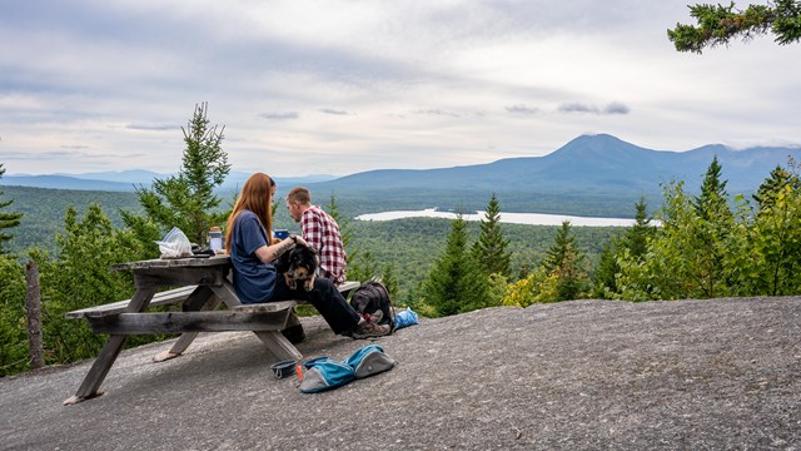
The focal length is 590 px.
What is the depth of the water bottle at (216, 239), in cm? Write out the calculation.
Opposite edges: (215, 226), (216, 253)
True span ≈ 30.6 cm
Apparent span = √((216 − 215)² + (253 − 226)²) = 27 px
Distance = focal length × true span / apparent span = 590 × 30.6 / 27 = 668.7 cm
